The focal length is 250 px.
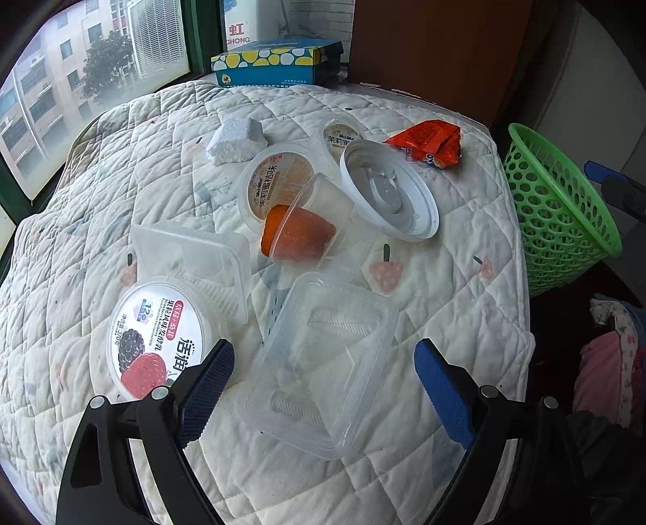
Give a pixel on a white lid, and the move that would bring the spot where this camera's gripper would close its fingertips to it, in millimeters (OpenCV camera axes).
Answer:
[388,190], offset (54, -103, 59)

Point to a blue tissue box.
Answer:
(279, 61)

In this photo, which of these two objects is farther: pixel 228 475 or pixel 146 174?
pixel 146 174

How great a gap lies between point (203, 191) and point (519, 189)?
1.256 feet

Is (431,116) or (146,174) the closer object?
(146,174)

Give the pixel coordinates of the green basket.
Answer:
(553, 210)

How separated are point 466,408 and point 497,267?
6.46 inches

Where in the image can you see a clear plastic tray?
(323, 364)

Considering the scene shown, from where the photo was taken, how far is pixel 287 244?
162mm

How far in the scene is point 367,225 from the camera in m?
0.191

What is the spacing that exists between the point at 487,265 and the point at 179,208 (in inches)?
11.01

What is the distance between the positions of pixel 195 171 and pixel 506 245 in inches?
12.78

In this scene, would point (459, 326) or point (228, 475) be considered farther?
point (459, 326)

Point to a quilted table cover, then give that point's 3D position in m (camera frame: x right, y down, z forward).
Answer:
[444,307], at (0.087, 0.023, 0.160)

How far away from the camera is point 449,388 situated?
0.075 m

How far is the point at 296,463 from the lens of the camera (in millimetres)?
111

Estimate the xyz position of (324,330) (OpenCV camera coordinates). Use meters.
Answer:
(0.001, 0.034, 0.151)

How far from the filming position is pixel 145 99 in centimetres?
30.9

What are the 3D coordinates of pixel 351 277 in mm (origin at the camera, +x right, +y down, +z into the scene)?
(20, 2, 169)

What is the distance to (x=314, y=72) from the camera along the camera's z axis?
0.317 meters

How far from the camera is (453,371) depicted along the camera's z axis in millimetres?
80

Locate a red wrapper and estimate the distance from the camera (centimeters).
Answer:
(428, 143), 22.4 centimeters

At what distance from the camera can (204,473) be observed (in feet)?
0.332
